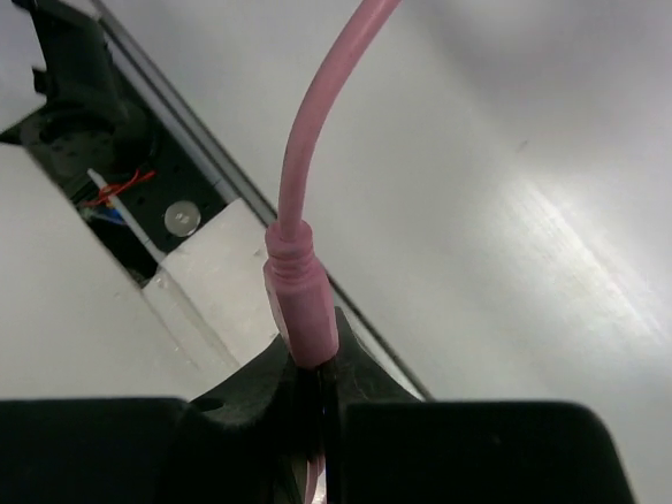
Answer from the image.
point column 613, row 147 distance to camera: 36.6 cm
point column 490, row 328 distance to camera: 36.9 cm
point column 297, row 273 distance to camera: 9.2 cm
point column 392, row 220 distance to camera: 37.9 cm
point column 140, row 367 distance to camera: 39.0 cm
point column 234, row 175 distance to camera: 39.3 cm
